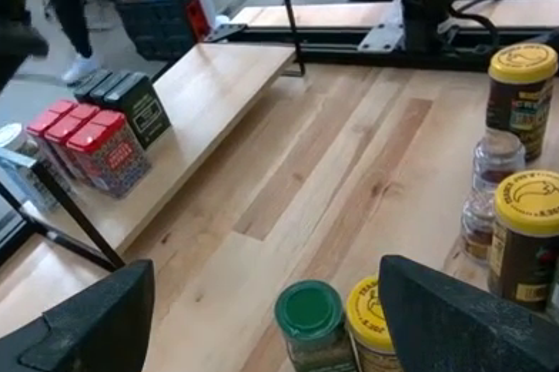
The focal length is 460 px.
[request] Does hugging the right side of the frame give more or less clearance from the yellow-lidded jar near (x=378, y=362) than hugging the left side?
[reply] less
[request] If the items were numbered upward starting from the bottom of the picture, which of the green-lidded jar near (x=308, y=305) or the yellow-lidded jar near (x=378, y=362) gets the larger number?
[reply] the green-lidded jar
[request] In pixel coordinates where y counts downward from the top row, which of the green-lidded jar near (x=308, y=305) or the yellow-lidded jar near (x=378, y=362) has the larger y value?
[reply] the yellow-lidded jar
